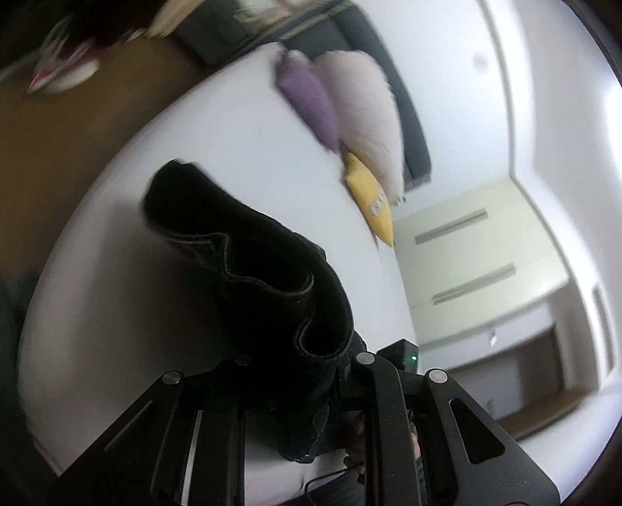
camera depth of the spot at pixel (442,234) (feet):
10
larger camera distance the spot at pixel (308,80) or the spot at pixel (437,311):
spot at pixel (437,311)
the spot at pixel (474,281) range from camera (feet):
8
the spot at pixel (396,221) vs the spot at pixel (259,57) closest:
spot at pixel (259,57)
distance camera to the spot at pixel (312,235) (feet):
2
